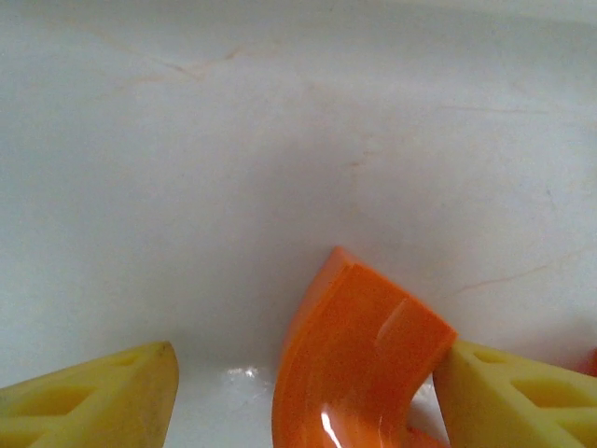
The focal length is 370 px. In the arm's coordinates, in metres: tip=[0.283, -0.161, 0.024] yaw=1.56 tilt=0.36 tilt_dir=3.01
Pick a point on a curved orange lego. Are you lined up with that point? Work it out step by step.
Curved orange lego: at (359, 369)
Going straight down, the gripper lands at: (305, 360)
Error right in the image: about 0.012 m
Error up in the image: about 0.004 m
Image right, in the arm's axes = (cos(yaw), sin(yaw)) = (cos(1.56), sin(1.56)) = (0.011, 1.000)
Image up, in the arm's axes = (-sin(yaw), cos(yaw)) = (-1.000, 0.011)
Move = error right * image right + error up * image up = 0.012 * (0.011, 1.000) + 0.004 * (-1.000, 0.011) = (-0.004, 0.012) m
New position = tip + move = (0.283, -0.161) + (-0.004, 0.012) = (0.279, -0.149) m
Distance to move = sqrt((-0.004)^2 + 0.012^2) = 0.013 m
Lined up (within 0.02 m)? 0.013 < 0.02, so yes
